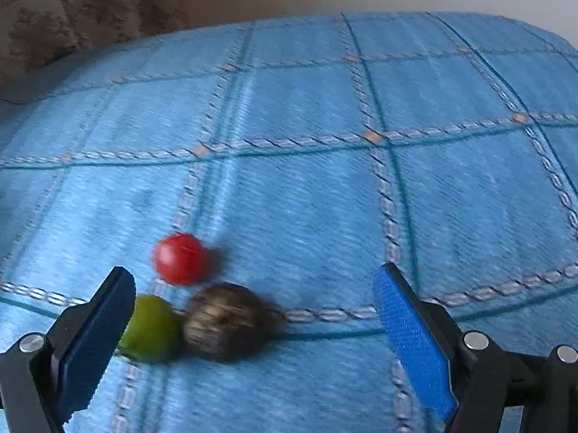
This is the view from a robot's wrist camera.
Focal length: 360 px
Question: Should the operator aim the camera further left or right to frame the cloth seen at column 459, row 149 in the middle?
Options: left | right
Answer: right

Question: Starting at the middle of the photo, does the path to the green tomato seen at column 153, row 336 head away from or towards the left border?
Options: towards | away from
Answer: towards

